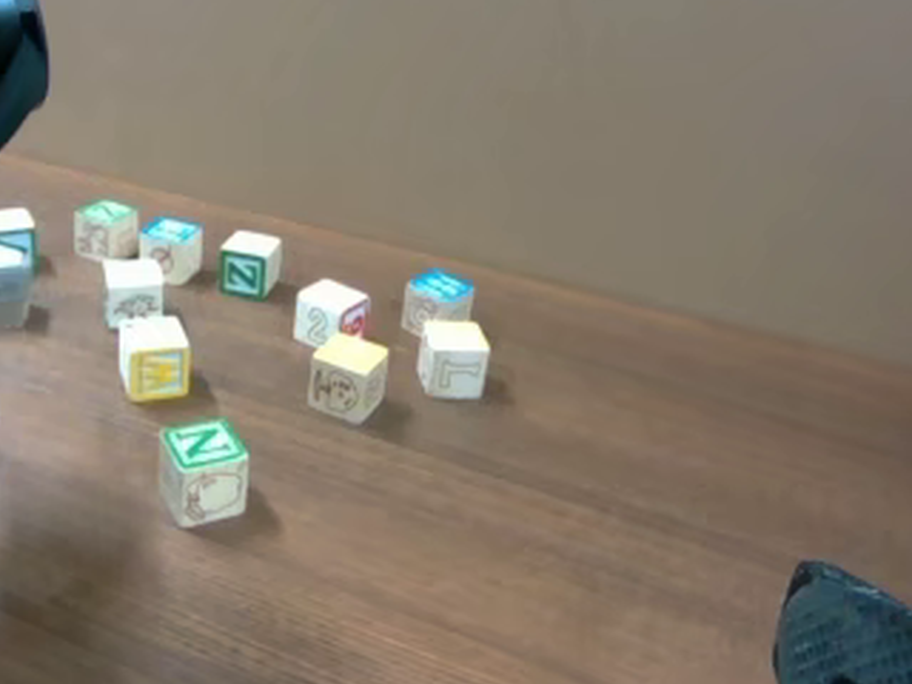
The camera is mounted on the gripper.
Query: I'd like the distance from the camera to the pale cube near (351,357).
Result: around 45.9 centimeters
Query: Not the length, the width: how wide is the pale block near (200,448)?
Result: around 3.5 centimeters
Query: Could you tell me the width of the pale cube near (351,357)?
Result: around 3.7 centimeters
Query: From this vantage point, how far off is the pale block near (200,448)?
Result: around 37.8 centimeters
